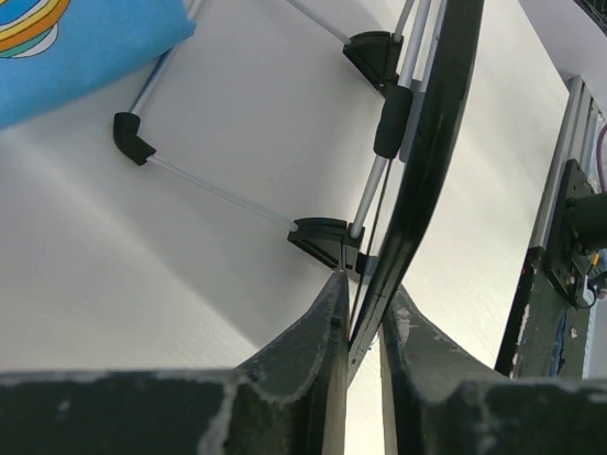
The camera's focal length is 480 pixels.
**Question:** Is the distance from the camera to the point at (x=39, y=18) smaller than the distance from the camera to the point at (x=349, y=88)?
**Answer:** Yes.

**Question:** If I'm looking through this camera, how far away is the point at (x=377, y=390)?
**Answer:** 0.291m.

**Question:** How much more depth does the point at (x=550, y=233) have than the point at (x=201, y=232)?
**Answer:** 0.219m.

**Question:** Depth of the point at (x=79, y=388) from the viewer?
**Answer:** 0.037m.

**Question:** distance from camera to the point at (x=508, y=293)?
**Answer:** 0.410m.

**Question:** If you measured straight from the point at (x=550, y=233) to the point at (x=508, y=293) with a ruler, what would you get?
**Answer:** 0.106m.

**Question:** Distance from the point at (x=377, y=390) to the point at (x=79, y=388)?
**Answer:** 0.277m.

